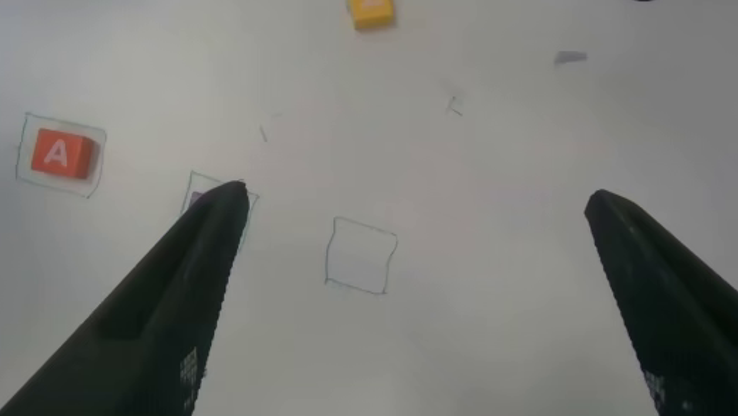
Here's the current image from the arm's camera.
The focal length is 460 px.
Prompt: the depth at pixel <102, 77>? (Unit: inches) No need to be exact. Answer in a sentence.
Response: From the viewpoint of this photo, pixel <102, 77> is 13 inches away.

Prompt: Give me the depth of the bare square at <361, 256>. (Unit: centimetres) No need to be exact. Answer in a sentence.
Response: Seen from the camera, the bare square at <361, 256> lies at a depth of 35 centimetres.

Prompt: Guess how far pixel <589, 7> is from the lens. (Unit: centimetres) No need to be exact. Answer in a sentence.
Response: The distance between the lens and pixel <589, 7> is 38 centimetres.

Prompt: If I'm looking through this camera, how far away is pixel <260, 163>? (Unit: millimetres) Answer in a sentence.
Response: In this image, the depth of pixel <260, 163> is roughly 347 millimetres.

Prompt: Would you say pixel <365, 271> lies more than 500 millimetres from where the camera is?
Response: no

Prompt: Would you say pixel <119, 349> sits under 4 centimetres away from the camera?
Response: no

